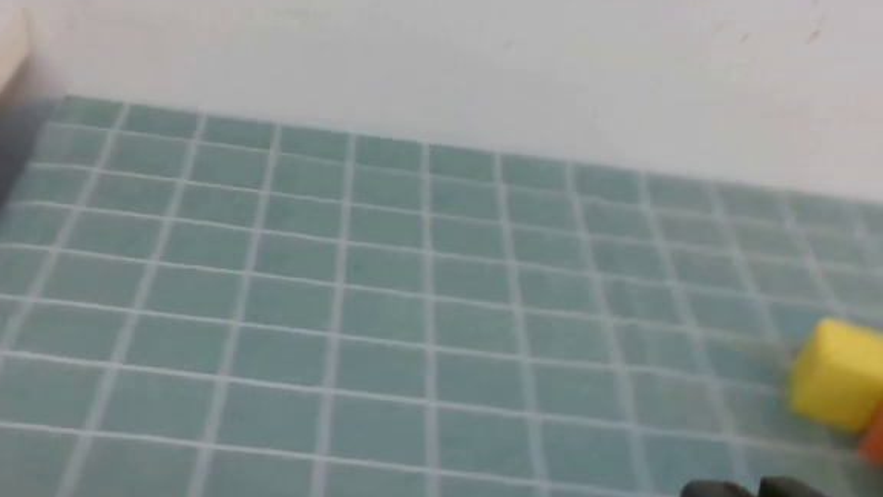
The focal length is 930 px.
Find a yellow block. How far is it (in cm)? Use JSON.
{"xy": [837, 375], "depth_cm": 44.6}
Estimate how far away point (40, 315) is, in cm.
43.4
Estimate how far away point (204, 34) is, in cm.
58.0
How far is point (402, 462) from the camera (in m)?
0.398
